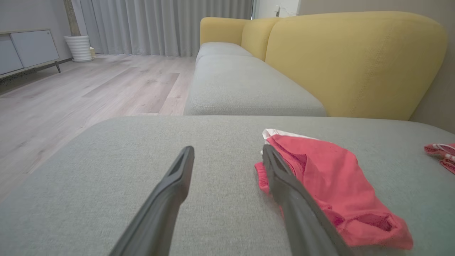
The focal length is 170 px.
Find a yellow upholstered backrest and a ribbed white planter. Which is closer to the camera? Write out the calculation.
Yellow upholstered backrest: at (355, 64), depth ≈ 60.1 cm
Ribbed white planter: at (80, 48), depth ≈ 256.1 cm
Comparison: 60.1 < 256.1
Answer: yellow upholstered backrest
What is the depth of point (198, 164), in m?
0.291
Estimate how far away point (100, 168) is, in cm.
28.1
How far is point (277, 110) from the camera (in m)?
0.639
